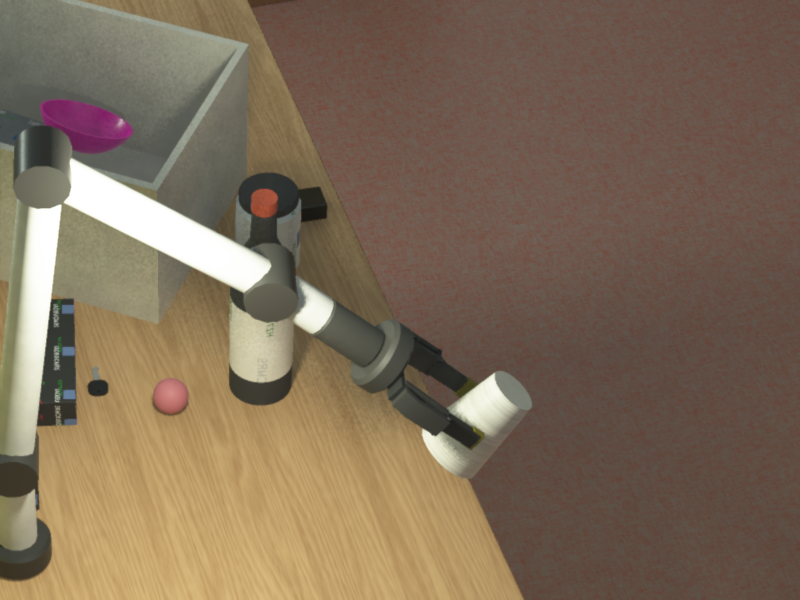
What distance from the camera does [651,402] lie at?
184.87 inches

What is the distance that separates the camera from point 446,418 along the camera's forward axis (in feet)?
10.159

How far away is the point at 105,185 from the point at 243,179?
864 millimetres

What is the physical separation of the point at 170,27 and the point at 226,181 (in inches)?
8.26

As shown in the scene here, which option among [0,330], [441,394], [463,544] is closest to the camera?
[463,544]

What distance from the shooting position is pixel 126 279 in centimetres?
352.4

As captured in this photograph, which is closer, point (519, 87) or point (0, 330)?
point (0, 330)

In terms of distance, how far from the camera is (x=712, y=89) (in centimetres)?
529.1

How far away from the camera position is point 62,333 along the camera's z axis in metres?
3.480

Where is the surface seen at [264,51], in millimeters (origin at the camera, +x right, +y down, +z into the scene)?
(-186, -342, 3956)

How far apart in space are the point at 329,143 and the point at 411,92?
211 millimetres

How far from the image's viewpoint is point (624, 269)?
193.89 inches

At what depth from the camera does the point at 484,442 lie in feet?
10.351

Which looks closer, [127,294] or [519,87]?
[127,294]

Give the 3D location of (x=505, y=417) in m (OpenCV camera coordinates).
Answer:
(0.115, 0.128, 3.142)

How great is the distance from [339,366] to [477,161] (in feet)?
5.378

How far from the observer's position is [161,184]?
3416 mm
